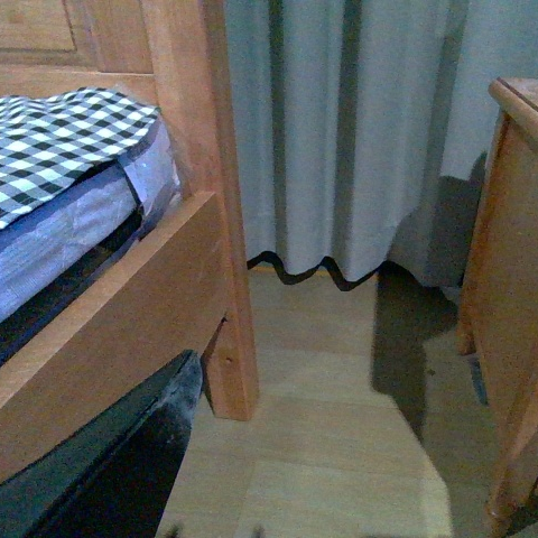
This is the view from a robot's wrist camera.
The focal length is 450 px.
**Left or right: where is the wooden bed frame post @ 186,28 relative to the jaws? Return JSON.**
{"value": "left"}

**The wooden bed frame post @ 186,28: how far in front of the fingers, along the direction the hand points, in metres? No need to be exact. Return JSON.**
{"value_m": 0.37}

